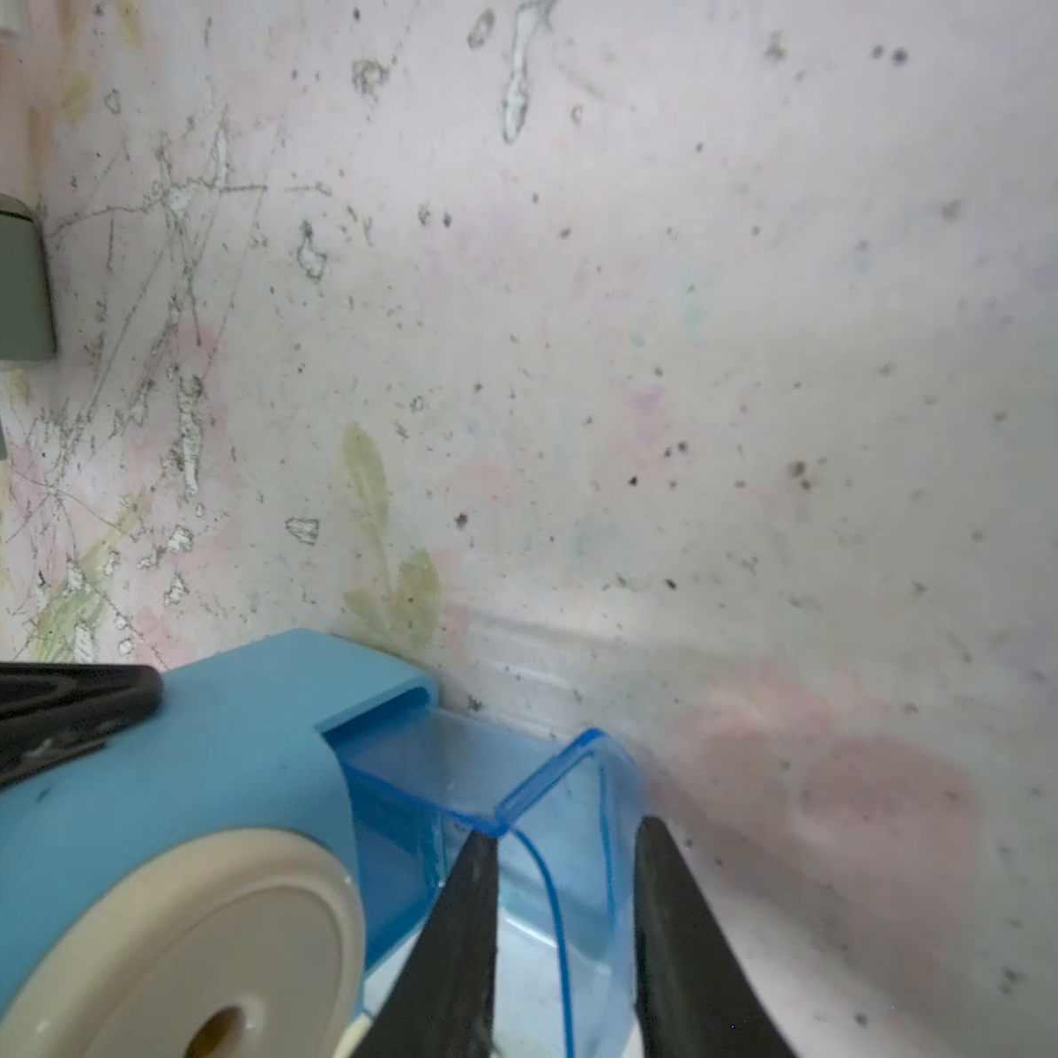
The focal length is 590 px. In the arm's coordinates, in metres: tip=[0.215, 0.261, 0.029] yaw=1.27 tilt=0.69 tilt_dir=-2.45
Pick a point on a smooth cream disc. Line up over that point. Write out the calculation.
Smooth cream disc: pixel (160, 934)
Where the gripper would land: (615, 803)
Error right in the image ≈ -0.031 m
Error up in the image ≈ 0.002 m
Image right, in the arm's axes = (cos(yaw), sin(yaw)) = (cos(1.27), sin(1.27)) = (0.296, 0.955)
Image up, in the arm's axes = (-sin(yaw), cos(yaw)) = (-0.955, 0.296)
Move = error right × image right + error up × image up = -0.031 × (0.296, 0.955) + 0.002 × (-0.955, 0.296) = (-0.011, -0.029) m
Target = tip + move = (0.215, 0.261) + (-0.011, -0.029) = (0.204, 0.232) m
Distance to move = √((-0.011)² + (-0.029)²) = 0.031 m
Lined up to begin with (within 0.02 m)? 0.031 ≥ 0.02, so no
